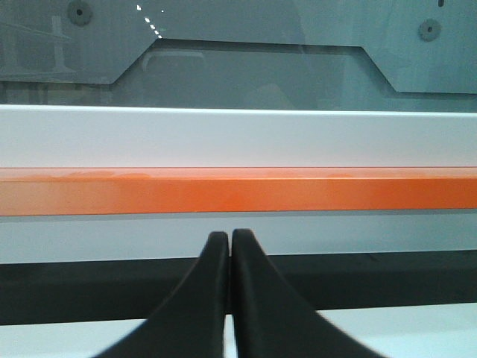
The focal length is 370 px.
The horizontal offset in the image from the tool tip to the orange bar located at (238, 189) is 0.7 centimetres right.
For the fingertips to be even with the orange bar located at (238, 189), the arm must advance 9.1 centimetres.
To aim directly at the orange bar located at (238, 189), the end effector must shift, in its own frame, down.
